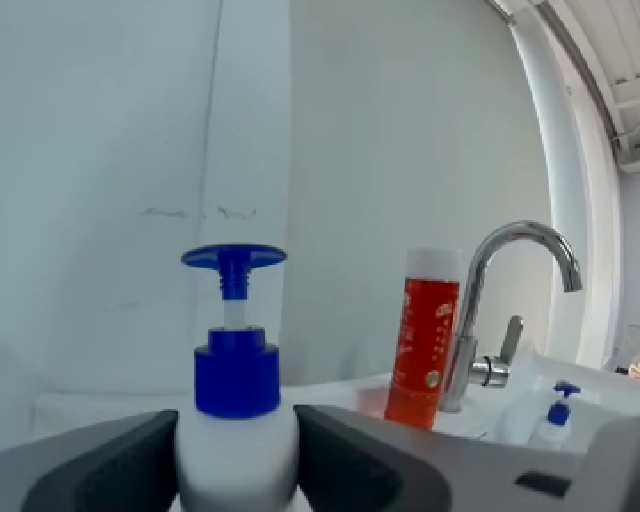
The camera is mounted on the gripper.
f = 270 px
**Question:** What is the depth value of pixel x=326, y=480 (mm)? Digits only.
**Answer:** 71

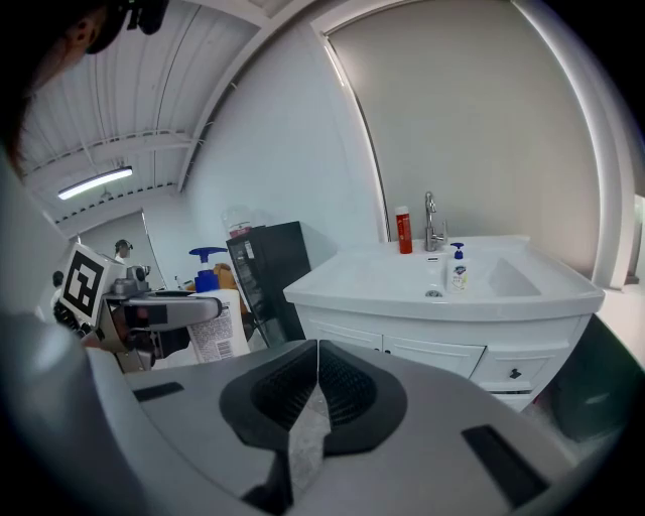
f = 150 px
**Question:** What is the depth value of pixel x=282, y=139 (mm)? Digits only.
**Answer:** 893

